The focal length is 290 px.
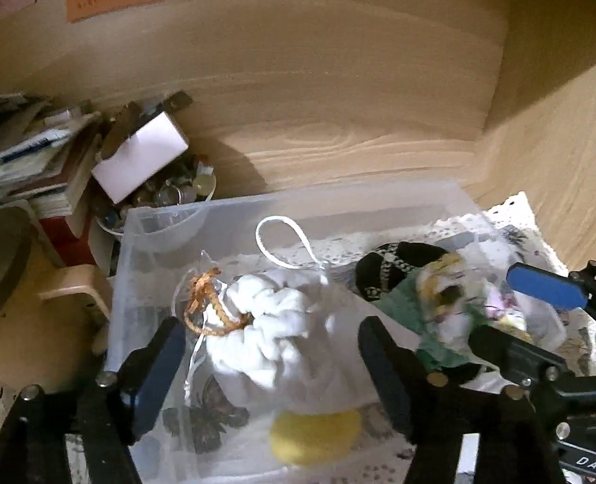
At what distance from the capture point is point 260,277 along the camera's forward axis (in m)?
0.112

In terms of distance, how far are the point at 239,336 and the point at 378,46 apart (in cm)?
29.7

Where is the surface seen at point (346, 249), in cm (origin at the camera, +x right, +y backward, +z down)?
(4.2, -25.1, 0.6)

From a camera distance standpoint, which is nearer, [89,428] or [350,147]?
[89,428]

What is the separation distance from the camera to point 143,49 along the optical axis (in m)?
0.176

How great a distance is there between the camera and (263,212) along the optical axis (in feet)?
0.618

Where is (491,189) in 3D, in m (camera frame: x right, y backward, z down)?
(0.302, -0.373, -0.081)

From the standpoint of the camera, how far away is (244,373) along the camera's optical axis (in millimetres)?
98

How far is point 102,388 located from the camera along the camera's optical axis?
6.3 cm

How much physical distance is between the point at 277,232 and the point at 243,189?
0.359 feet

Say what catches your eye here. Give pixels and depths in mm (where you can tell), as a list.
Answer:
- clear plastic bin (140, 224)
- yellow sponge (312, 431): 113 mm
- floral scarf (451, 300): 131 mm
- white box (140, 158): 175 mm
- sheer drawstring pouch (267, 318): 99 mm

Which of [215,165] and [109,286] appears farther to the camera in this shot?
[215,165]

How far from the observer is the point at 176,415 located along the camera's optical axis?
14.3 cm

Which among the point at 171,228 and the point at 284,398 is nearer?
the point at 284,398

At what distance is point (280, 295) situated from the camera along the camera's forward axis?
0.106m

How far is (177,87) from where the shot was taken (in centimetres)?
21.3

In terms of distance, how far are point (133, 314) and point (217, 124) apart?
0.643 ft

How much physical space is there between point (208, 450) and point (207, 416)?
0.022 meters
